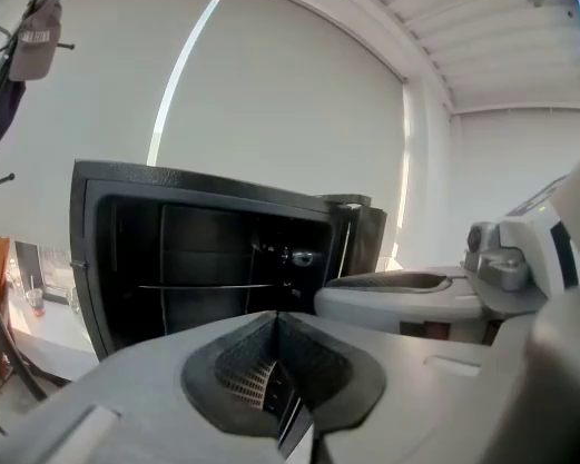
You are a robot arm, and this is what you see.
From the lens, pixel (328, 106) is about 33.8 inches away.
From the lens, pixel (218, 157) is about 25.6 inches away.
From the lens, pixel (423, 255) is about 48.1 inches away.
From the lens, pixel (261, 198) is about 7.8 inches away.
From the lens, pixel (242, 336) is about 2.9 inches away.
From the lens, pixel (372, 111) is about 40.9 inches away.
